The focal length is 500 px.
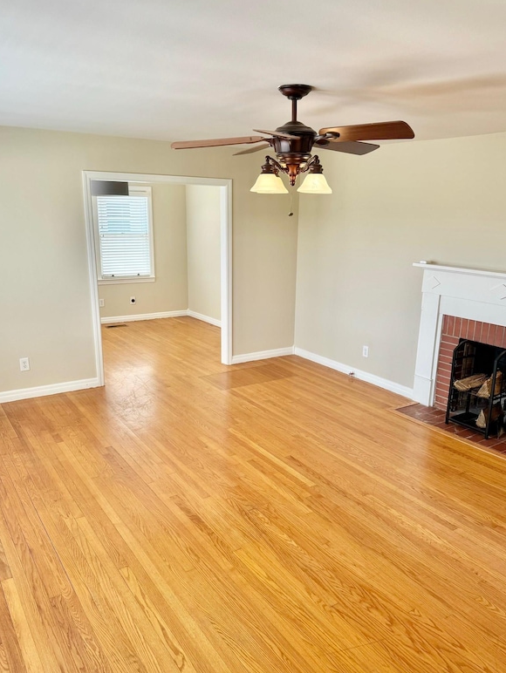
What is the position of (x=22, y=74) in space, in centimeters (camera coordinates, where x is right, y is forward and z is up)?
(-114, 251, 130)

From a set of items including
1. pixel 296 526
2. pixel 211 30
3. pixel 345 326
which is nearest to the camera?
pixel 211 30

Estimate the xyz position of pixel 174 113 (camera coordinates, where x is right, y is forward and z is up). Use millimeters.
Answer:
(-527, 3419, 1502)

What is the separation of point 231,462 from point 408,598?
5.09 ft

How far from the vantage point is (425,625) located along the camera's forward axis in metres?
2.14

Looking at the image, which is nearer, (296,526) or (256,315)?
(296,526)

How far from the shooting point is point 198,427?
4110mm

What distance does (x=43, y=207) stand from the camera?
4.48 metres

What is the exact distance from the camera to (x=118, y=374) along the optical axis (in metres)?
5.44

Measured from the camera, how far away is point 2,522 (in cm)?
282

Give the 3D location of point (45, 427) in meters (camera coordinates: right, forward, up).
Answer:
(-1.70, 4.08, -0.75)

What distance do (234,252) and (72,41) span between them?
3.59m

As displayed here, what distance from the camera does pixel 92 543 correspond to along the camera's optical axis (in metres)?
2.65

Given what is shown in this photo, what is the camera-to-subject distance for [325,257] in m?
5.60

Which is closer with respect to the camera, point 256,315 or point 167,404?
point 167,404

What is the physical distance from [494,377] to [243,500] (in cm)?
220

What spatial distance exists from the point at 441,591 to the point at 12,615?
196cm

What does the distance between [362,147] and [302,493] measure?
2.08 meters

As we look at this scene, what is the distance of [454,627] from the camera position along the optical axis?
2136 mm

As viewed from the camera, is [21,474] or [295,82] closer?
[295,82]

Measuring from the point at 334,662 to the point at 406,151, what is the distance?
4093mm

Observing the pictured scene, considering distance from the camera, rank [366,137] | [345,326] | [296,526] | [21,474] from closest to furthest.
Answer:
[366,137] < [296,526] < [21,474] < [345,326]

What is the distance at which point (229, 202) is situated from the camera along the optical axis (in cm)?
542
